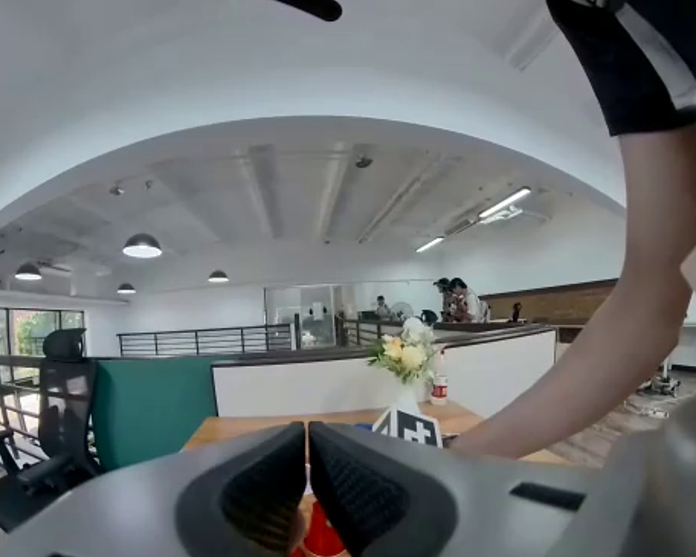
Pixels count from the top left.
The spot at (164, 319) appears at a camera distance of 467.8 cm.
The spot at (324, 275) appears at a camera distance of 568.3 cm.
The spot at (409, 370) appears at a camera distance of 57.3 cm.
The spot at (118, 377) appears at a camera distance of 64.0 cm.
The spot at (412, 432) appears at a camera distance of 22.0 cm.
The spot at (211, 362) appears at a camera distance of 75.5 cm.
